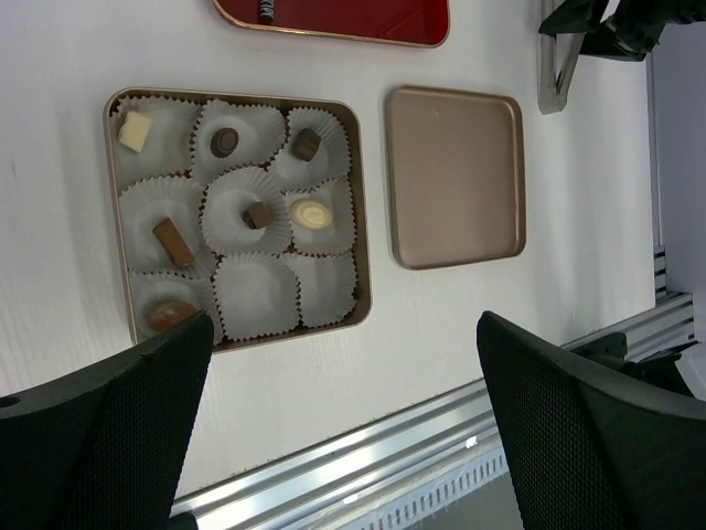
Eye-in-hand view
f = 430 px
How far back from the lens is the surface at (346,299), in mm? 386 mm
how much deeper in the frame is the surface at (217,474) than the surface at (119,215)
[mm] 73 mm
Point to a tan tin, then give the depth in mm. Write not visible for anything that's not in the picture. (364,299), 373 mm
